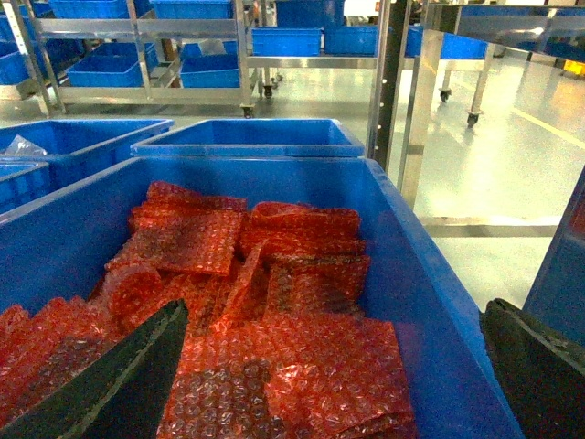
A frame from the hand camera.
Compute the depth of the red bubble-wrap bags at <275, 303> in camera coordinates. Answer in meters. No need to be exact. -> approximately 0.35 meters
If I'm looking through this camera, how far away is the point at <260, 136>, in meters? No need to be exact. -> approximately 0.96 meters
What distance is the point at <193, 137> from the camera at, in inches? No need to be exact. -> approximately 32 inches
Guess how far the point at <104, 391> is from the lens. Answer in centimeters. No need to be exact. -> approximately 7 centimeters
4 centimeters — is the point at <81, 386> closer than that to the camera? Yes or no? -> no
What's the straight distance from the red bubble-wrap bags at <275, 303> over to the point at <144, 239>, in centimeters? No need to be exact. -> approximately 19 centimeters
